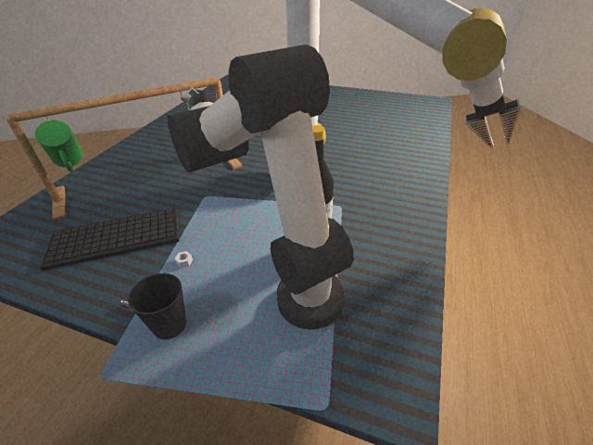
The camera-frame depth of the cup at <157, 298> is 65.7 cm.
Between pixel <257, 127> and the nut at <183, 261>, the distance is 41.6 cm.
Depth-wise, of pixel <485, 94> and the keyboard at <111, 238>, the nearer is pixel <485, 94>.
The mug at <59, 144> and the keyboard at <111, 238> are 26.2 cm apart.
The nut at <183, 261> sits 77.0 cm from the camera.
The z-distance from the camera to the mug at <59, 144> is 83.4 cm.
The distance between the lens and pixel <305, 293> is 62.4 cm.
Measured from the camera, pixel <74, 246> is 81.7 cm away.
